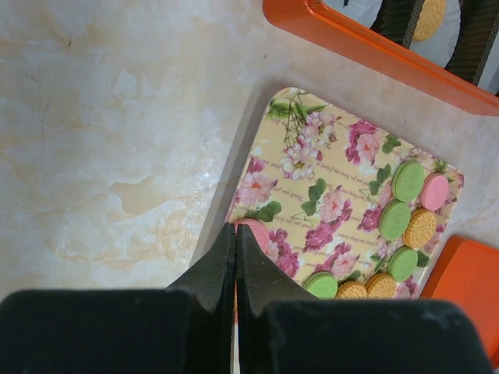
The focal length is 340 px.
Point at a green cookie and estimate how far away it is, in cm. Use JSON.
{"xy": [408, 174], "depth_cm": 36.2}
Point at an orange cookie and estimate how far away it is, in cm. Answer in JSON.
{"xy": [419, 231], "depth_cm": 39.2}
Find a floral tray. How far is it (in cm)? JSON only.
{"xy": [314, 186], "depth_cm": 31.6}
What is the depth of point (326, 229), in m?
0.337
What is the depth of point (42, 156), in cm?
21.5
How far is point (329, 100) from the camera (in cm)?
30.1
